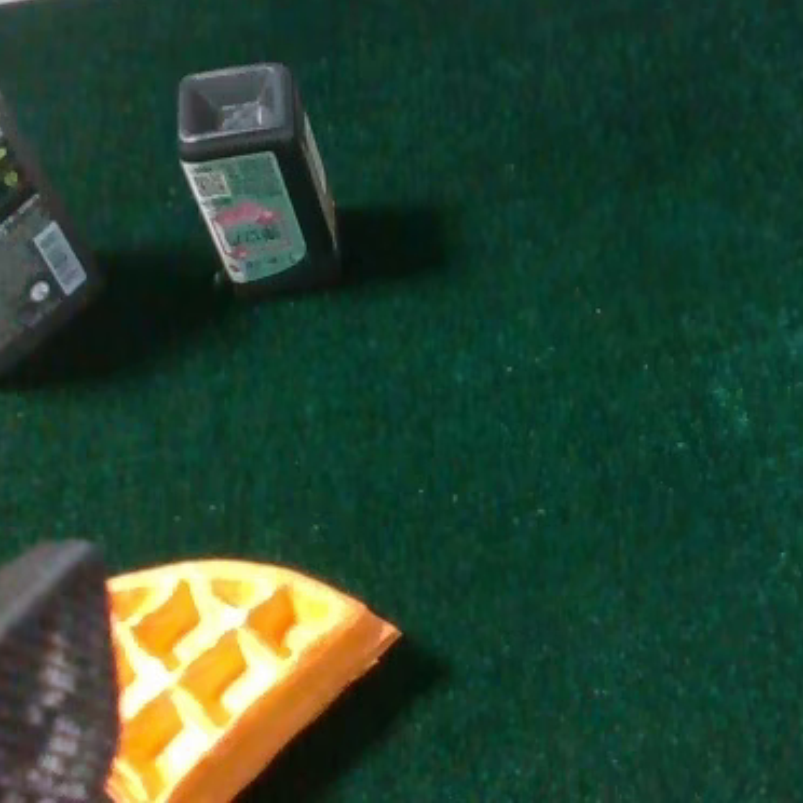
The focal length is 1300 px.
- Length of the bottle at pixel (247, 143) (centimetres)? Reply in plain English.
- End to end, the bottle at pixel (247, 143) spans about 8.9 centimetres.
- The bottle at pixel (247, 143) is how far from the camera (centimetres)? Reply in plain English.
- The bottle at pixel (247, 143) sits 45.9 centimetres from the camera.
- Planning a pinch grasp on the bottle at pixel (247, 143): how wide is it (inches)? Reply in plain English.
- The real width of the bottle at pixel (247, 143) is roughly 1.9 inches.
